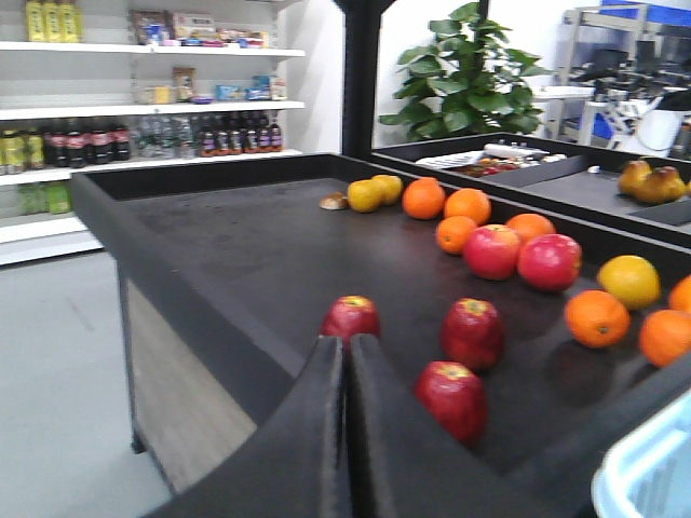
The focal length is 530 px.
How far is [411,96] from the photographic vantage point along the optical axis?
316.7cm

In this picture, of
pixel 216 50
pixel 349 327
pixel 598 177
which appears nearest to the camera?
pixel 349 327

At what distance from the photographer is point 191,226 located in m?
1.105

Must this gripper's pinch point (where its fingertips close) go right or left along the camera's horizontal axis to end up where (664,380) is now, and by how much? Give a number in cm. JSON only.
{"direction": "right", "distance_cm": 30.6}

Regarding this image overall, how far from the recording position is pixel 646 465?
29.6 centimetres

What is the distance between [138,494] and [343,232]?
81.1 cm

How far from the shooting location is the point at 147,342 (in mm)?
1158

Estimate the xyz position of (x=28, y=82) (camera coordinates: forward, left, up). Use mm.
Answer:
(2697, 1572, 803)

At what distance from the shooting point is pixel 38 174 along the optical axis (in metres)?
2.575

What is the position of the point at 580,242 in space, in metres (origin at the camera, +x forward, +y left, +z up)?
(1.004, -0.443, 0.001)

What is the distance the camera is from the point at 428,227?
1.168m

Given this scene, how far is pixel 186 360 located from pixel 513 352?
57.7cm

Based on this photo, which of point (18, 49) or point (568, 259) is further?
point (18, 49)

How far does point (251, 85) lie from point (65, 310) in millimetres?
1833

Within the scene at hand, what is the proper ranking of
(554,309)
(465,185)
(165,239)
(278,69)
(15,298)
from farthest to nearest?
(278,69)
(15,298)
(465,185)
(165,239)
(554,309)

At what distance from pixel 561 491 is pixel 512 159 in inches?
57.90

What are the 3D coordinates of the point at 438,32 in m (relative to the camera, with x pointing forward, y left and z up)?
(2.951, -0.525, 1.156)

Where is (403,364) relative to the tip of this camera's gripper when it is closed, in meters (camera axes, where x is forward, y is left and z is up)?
(0.522, -0.072, -0.116)

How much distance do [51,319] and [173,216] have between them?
125.0 centimetres

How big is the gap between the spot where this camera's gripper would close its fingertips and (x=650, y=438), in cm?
26.6

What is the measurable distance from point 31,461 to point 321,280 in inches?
40.87

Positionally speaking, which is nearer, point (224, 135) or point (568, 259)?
point (568, 259)

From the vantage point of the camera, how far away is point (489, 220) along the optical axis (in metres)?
1.153

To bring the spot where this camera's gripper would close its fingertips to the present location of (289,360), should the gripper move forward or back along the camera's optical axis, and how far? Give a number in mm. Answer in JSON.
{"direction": "forward", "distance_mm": 396}

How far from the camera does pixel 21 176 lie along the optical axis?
8.299 ft

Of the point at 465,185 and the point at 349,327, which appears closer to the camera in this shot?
the point at 349,327

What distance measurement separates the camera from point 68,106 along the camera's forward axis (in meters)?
2.803
